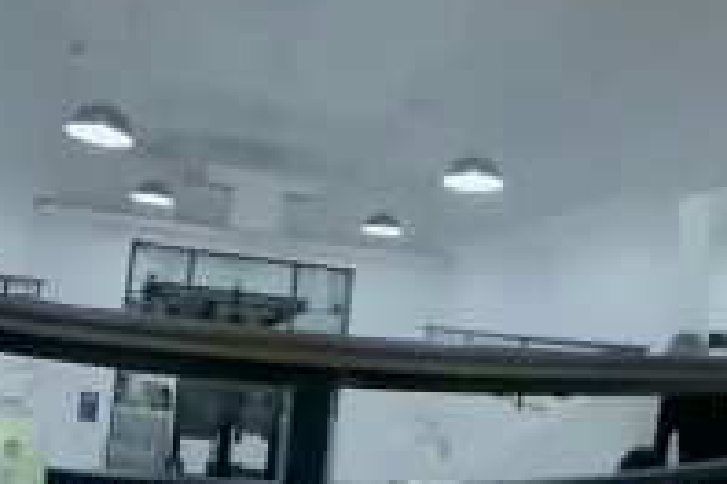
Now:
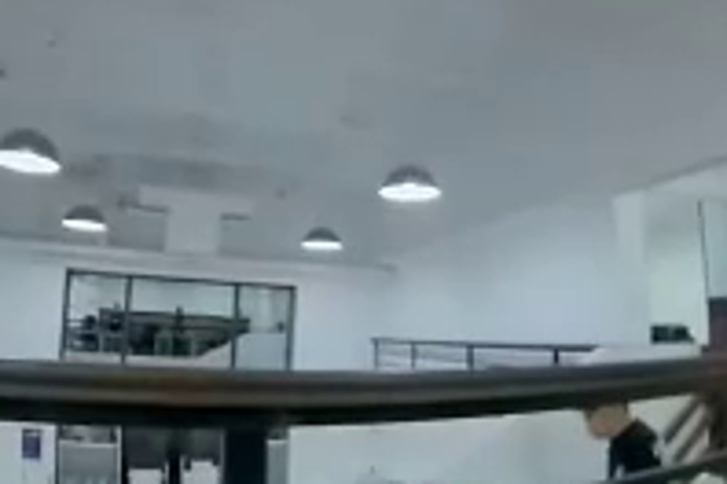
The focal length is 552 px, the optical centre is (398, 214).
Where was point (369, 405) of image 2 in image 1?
[424, 373]
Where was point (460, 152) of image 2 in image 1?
[526, 144]
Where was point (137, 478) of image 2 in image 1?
[188, 447]
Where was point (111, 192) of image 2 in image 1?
[180, 169]
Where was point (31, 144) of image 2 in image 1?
[106, 118]
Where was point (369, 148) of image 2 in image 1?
[434, 137]
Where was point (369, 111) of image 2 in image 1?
[436, 100]
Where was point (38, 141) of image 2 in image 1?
[113, 115]
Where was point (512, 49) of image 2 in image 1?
[582, 43]
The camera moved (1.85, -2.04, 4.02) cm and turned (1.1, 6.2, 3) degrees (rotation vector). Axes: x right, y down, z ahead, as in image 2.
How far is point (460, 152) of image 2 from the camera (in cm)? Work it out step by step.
Match in image 1: (526, 144)
Lens distortion: small
With the camera's turn undone = (526, 144) rotated by (-1.1, -6.2, -3) degrees = (461, 151)
Disparity in x = 461 - 460 = 1 px, too small to triangulate
Depth by eye ~ 599.7 cm
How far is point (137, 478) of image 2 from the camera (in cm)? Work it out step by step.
Match in image 1: (188, 447)
Lens distortion: too large to triangulate
Depth by eye ~ 708.4 cm
